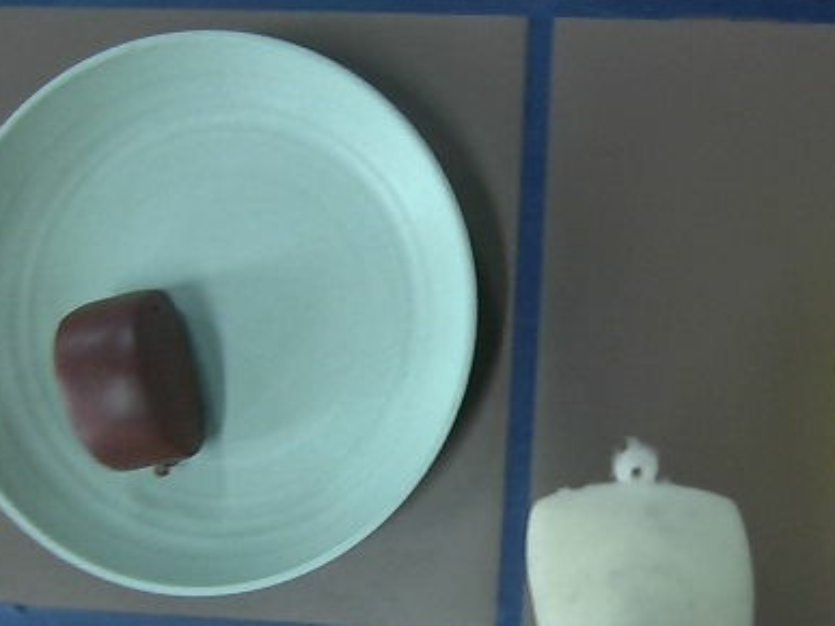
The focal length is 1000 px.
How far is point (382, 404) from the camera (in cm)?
37.0
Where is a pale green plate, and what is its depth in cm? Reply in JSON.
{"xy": [225, 171], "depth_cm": 37.6}
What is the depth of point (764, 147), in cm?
36.5
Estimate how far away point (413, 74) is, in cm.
37.4
